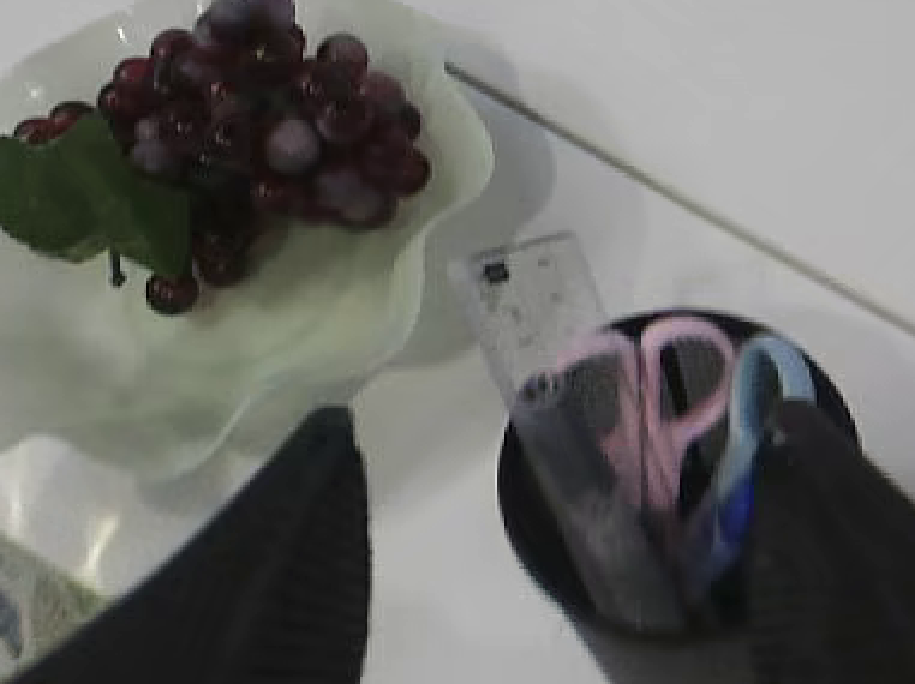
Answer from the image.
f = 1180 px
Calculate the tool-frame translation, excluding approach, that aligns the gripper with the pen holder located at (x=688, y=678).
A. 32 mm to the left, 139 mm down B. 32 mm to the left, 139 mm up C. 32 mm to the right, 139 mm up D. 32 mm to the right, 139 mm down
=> D.
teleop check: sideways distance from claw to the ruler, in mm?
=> 3 mm to the left
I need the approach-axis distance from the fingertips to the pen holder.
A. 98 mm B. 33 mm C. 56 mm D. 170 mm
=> A.
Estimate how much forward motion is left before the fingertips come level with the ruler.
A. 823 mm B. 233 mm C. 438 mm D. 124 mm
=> D.
